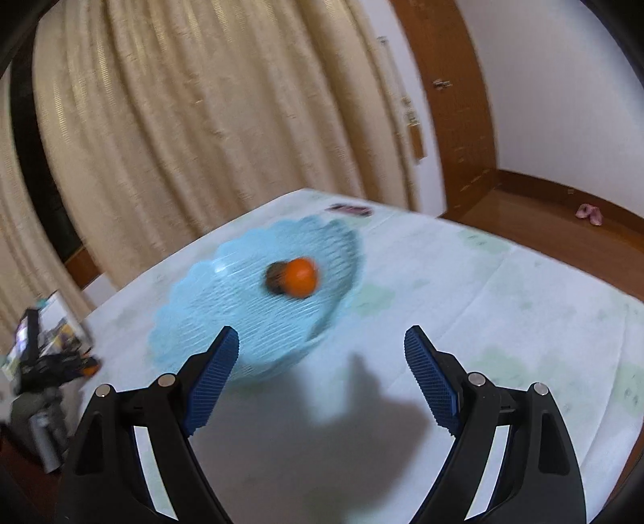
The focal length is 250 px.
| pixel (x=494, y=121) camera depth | 1471 mm |
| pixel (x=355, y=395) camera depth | 150 mm |
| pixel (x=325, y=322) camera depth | 205 mm |
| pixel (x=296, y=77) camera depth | 641 mm |
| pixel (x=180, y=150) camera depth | 608 mm |
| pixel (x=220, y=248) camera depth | 291 mm |
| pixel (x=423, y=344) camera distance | 92 mm |
